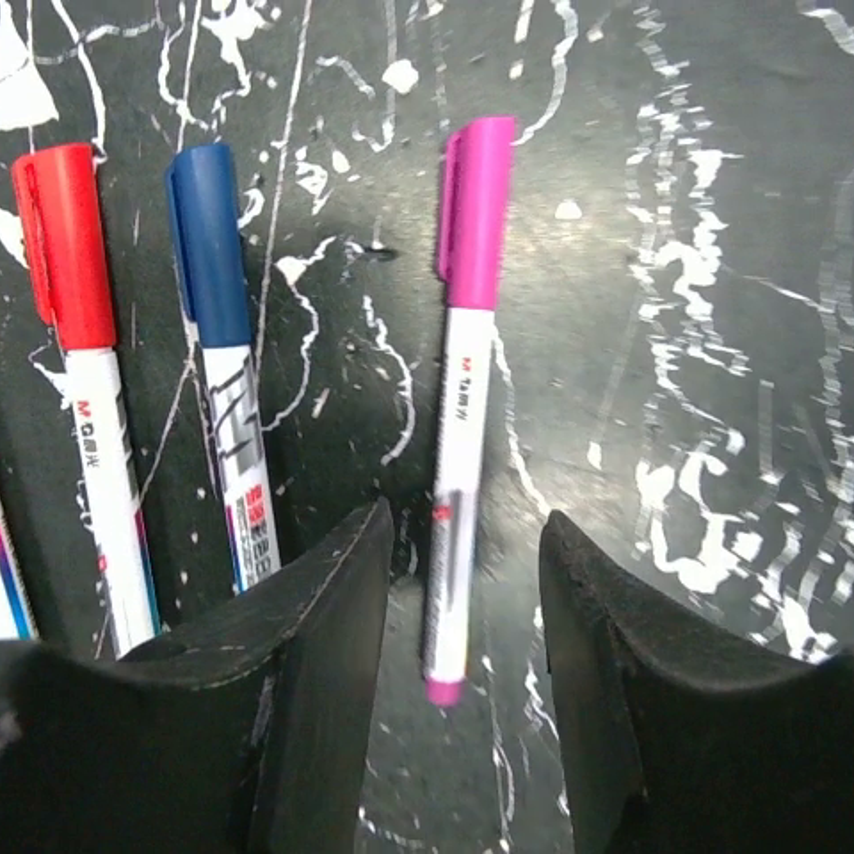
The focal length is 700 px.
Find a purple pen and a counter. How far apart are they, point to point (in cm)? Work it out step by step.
Purple pen: at (461, 463), depth ≈ 16.6 cm
Counter: at (767, 356), depth ≈ 18.3 cm
Offset across the image ≈ 8.5 cm
Depth offset = 18.3 − 16.6 = 1.7 cm
Distance = √(offset across the image² + depth offset²) = √(8.5² + 1.7²) = 8.7 cm
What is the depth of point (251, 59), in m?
0.149
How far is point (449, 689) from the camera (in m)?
0.179
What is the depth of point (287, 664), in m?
0.074
